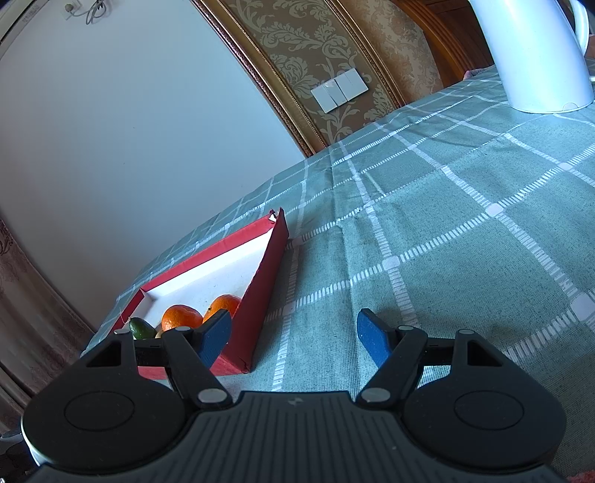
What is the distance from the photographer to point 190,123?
31.64 inches

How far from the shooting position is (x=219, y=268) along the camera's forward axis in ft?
1.220

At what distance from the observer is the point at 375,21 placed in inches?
28.57

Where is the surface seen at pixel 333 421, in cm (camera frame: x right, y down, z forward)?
(0.8, 3.5, 4.8)

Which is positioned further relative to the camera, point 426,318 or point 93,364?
point 426,318

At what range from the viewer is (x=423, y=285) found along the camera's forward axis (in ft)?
0.522

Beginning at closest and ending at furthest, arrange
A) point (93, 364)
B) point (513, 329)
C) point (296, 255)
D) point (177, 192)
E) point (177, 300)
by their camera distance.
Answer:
point (93, 364), point (513, 329), point (296, 255), point (177, 300), point (177, 192)

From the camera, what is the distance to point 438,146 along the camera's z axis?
29.1 centimetres

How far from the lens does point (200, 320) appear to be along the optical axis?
0.830 ft

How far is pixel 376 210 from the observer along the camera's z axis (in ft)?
0.870

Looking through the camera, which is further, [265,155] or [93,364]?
[265,155]

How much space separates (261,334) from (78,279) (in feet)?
3.863

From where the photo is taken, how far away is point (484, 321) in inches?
4.48

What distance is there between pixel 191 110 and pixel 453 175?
2.721 feet

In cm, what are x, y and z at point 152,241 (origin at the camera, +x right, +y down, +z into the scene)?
(-52.9, -2.1, 94.7)

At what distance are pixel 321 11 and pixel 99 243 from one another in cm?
117.8

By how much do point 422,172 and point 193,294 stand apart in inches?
12.76

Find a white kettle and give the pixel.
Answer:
(539,56)
